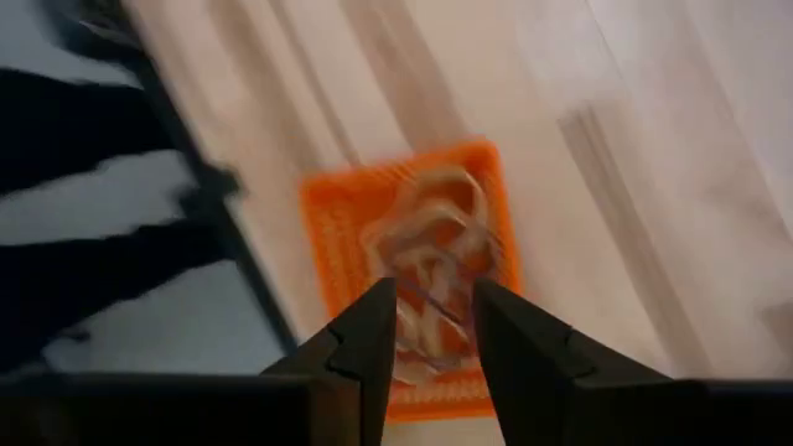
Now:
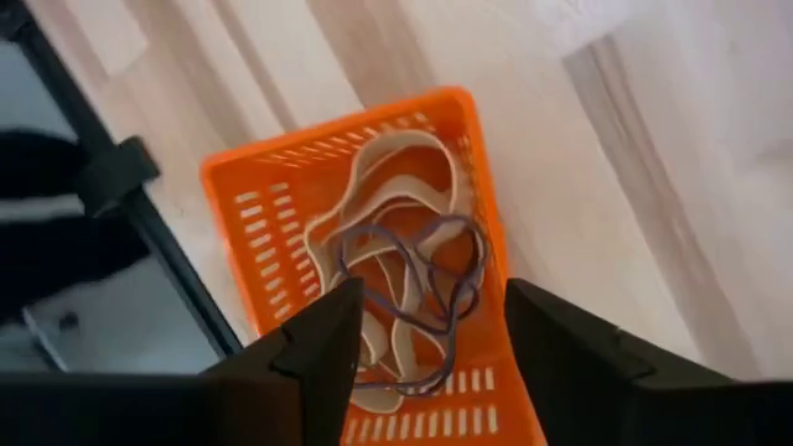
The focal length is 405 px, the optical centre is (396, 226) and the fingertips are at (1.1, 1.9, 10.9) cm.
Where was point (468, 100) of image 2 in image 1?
[494, 151]
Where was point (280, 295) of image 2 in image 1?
[343, 289]
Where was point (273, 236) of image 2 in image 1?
[341, 242]
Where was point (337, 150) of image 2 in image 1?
[395, 181]
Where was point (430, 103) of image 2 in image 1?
[466, 151]
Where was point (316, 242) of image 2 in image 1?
[373, 249]
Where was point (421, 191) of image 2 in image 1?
[455, 212]
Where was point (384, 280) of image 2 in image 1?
[421, 280]
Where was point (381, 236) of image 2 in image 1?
[423, 245]
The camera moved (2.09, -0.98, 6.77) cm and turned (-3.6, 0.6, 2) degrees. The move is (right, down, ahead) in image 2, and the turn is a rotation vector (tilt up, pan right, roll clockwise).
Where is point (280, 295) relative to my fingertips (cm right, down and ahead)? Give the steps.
In image 1: (343, 289)
Lens distortion: small
Without the rotation = (343, 289) rotated by (3.6, -0.6, -2) degrees = (341, 265)
Shift in x = 341 - 280 = 61 px
Pixels from centre = 341 - 396 = -55 px
Depth = (focal length * move right - pixels from centre * move ahead) / shift = (405 * 2.09 - (-55) * 6.77) / 61 = (846.45 - (-372.35)) / 61 = 1218.8 / 61 = 20.0 cm
Right of the camera = (x - centre x) * depth / focal length = (280 - 396) * 20.0 / 405 = -5.7 cm
Down from the camera = (y - centre y) * depth / focal length = (295 - 226) * 20.0 / 405 = 3.4 cm
Offset = (right, down, depth) - fingertips = (-5.7, 3.4, 20.0) - (1.1, 1.9, 10.9) = (-6.8, 1.5, 9.1) cm
Would closing now pinch that exact spot? no
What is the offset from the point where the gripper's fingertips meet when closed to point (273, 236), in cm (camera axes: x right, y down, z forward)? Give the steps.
In image 1: (341, 242)
Lens distortion: small
Without the rotation = (341, 242) rotated by (3.6, -0.6, -2) degrees = (337, 219)
Shift in x = 337 - 273 = 64 px
Pixels from centre = 337 - 396 = -59 px
Depth = (focal length * move right - pixels from centre * move ahead) / shift = (405 * 2.09 - (-59) * 6.77) / 64 = (846.45 - (-399.43)) / 64 = 1245.88 / 64 = 19.5 cm
Right of the camera = (x - centre x) * depth / focal length = (273 - 396) * 19.5 / 405 = -5.9 cm
Down from the camera = (y - centre y) * depth / focal length = (236 - 226) * 19.5 / 405 = 0.5 cm
Offset = (right, down, depth) - fingertips = (-5.9, 0.5, 19.5) - (1.1, 1.9, 10.9) = (-7.0, -1.4, 8.6) cm
Would closing now pinch that exact spot? no
